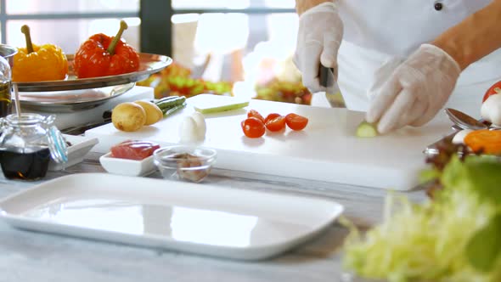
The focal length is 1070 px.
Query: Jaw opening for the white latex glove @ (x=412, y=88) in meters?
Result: about 0.12 m
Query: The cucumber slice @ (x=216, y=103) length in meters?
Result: about 0.11 m
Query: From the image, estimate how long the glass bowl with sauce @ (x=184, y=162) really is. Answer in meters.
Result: about 0.09 m
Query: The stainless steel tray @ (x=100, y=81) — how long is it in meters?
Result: about 0.27 m
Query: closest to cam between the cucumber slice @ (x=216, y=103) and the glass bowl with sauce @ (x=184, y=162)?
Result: the glass bowl with sauce
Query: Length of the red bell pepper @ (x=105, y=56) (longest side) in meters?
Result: about 0.11 m
